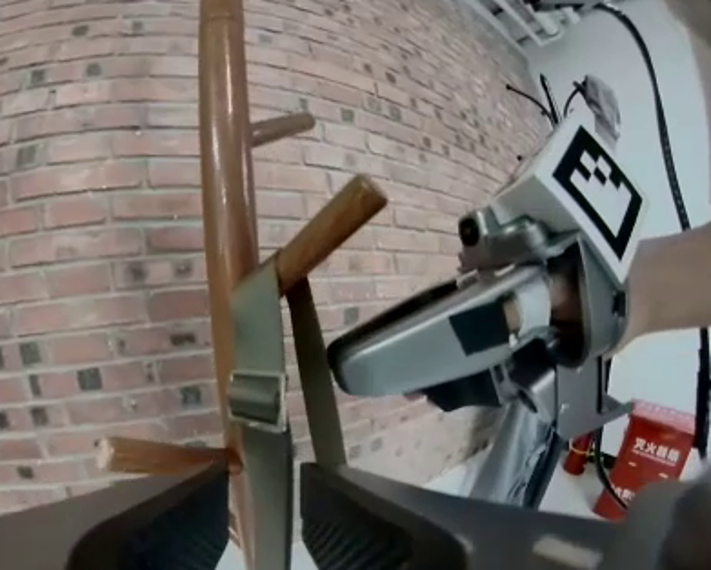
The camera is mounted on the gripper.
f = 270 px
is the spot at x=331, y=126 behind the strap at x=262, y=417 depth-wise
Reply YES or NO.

YES

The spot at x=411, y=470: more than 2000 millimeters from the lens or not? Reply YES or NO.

NO

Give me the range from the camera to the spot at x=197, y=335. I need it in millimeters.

412 millimeters

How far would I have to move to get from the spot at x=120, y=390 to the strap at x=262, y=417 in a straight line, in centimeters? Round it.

42 centimeters

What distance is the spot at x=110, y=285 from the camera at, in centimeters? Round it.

32 centimeters

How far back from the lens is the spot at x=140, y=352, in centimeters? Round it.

35 centimeters

